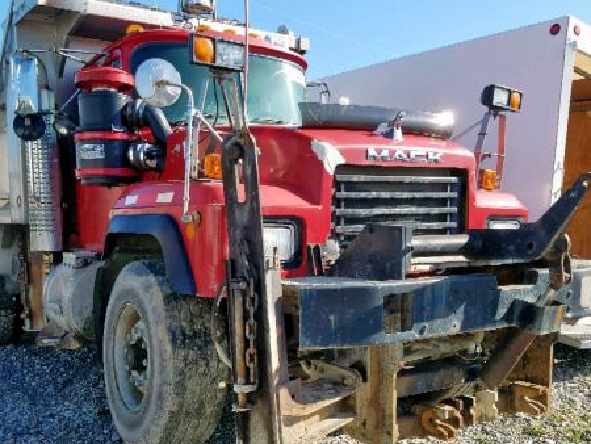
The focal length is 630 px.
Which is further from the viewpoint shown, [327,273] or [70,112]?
[70,112]

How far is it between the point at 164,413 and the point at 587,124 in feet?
22.9

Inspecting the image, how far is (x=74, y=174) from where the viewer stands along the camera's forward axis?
538 centimetres

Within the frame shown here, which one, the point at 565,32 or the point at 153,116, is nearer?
the point at 153,116

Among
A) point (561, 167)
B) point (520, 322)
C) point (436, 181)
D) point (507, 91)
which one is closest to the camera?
point (520, 322)

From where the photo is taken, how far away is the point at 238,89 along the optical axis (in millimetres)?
2869

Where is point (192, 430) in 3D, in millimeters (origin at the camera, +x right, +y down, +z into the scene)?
(-554, 1119, 3320)

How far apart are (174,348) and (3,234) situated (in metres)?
4.08

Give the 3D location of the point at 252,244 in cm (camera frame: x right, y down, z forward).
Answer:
(-19, 10, 277)

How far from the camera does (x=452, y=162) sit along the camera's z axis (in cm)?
384

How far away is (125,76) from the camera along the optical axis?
393 centimetres

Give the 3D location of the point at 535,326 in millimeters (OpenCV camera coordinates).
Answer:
(1198, 524, 3161)

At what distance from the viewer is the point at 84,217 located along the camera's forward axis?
519 cm

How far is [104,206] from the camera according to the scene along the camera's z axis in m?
4.77

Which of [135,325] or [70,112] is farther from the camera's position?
[70,112]

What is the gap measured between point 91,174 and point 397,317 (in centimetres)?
222

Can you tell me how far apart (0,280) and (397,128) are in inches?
189

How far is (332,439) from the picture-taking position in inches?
158

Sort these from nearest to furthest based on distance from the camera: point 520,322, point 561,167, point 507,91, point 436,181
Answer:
point 520,322
point 436,181
point 507,91
point 561,167

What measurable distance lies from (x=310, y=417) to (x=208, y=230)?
99 cm

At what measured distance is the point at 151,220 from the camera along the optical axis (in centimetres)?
342

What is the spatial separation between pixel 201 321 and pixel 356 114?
1.56 m

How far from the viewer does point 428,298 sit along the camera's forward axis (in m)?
2.87
